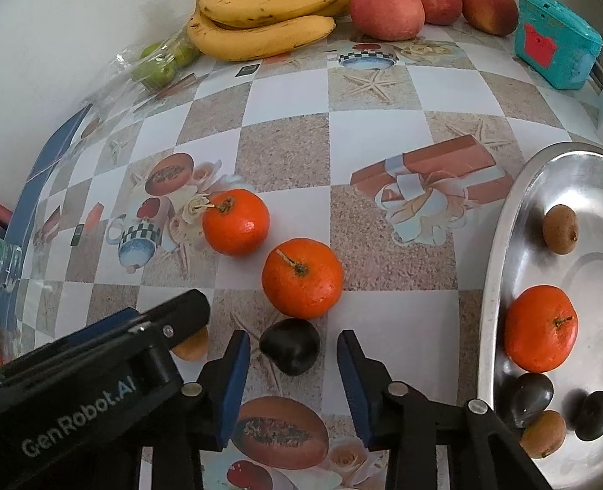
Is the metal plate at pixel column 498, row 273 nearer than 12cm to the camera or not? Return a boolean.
True
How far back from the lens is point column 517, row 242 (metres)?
0.102m
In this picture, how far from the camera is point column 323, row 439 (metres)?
0.108m
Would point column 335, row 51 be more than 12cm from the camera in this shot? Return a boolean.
True
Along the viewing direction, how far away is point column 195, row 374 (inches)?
5.3in
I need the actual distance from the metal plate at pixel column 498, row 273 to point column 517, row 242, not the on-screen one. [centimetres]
3.2cm
